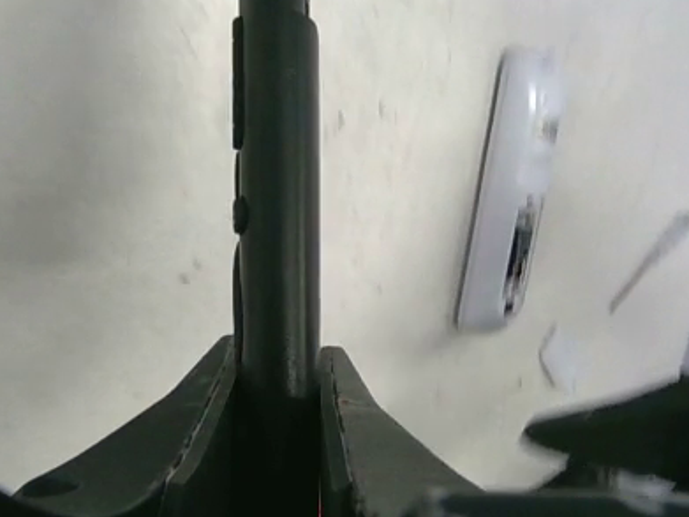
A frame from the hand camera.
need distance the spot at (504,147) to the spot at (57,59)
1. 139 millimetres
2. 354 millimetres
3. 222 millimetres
3.

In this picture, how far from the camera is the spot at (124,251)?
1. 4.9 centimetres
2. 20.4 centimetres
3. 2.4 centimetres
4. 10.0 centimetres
2.

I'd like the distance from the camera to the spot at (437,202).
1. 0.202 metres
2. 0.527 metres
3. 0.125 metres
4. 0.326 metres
4.

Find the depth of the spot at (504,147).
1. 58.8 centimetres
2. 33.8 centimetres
2.

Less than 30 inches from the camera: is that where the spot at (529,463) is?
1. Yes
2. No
1.

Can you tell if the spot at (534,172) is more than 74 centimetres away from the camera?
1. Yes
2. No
2.

